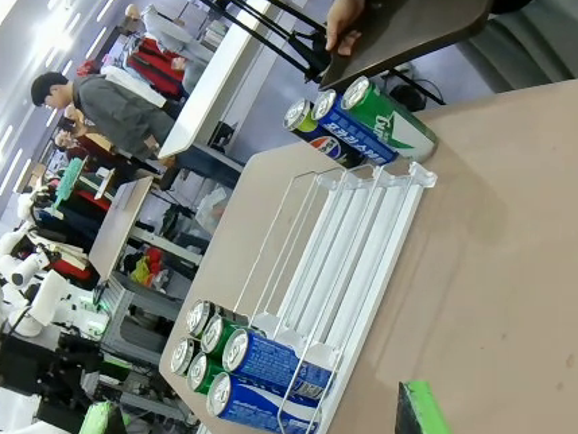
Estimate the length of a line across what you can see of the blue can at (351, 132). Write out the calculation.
Real span: about 13.7 cm
Edge pixels: (317, 97), (383, 164)
Span in pixels = sqrt((383 - 317)^2 + (164 - 97)^2) = 94 px
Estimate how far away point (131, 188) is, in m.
2.80
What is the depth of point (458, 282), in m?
0.50
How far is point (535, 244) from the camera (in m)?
0.43
